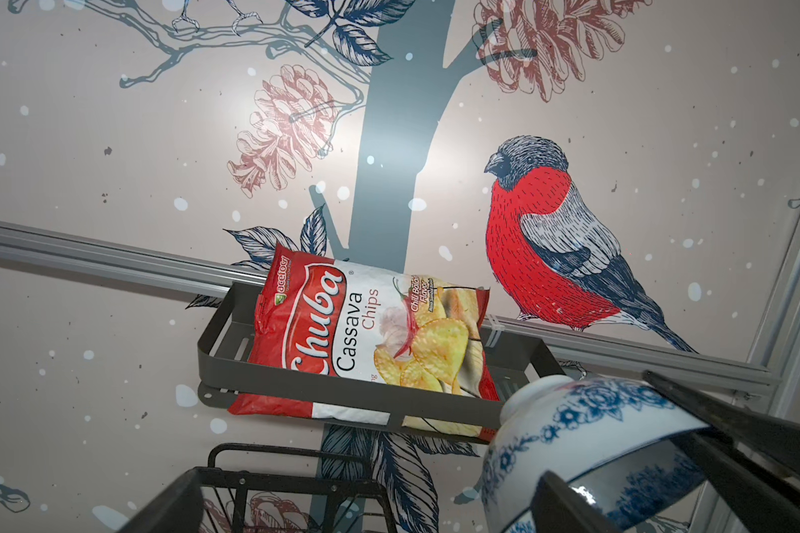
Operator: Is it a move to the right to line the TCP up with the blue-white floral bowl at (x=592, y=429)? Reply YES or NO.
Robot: YES
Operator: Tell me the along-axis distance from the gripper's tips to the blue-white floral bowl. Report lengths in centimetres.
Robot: 3.6 cm
